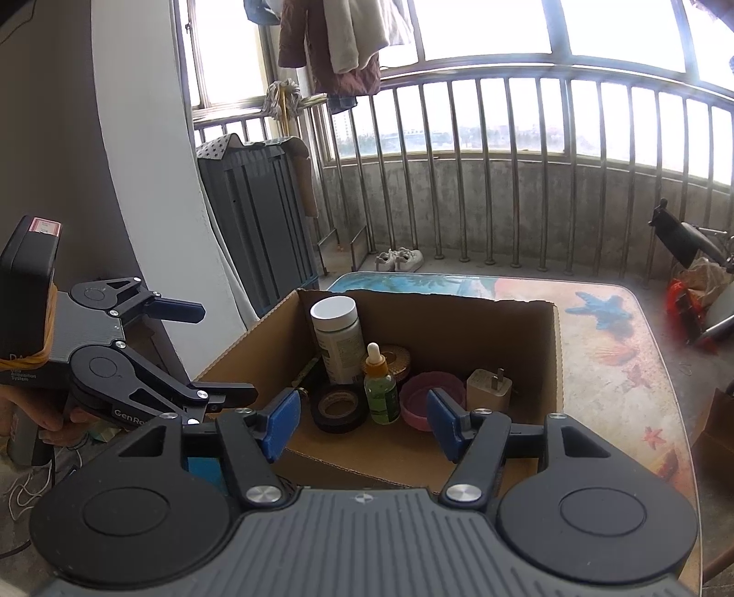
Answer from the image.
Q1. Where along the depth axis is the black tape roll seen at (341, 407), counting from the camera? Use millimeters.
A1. Along the camera's viewing axis, the black tape roll seen at (341, 407) is 346 millimeters out.

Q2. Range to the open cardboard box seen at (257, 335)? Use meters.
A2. The camera sees the open cardboard box seen at (257, 335) at a depth of 0.335 meters.

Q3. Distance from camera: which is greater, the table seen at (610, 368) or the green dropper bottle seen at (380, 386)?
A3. Given the table seen at (610, 368) and the green dropper bottle seen at (380, 386), the farther one from the lens is the table.

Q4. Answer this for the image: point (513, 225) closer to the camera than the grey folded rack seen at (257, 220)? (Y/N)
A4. N

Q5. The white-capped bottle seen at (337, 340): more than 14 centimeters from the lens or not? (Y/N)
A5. Y

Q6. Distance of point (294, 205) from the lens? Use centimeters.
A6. Point (294, 205) has a depth from the camera of 136.0 centimeters.

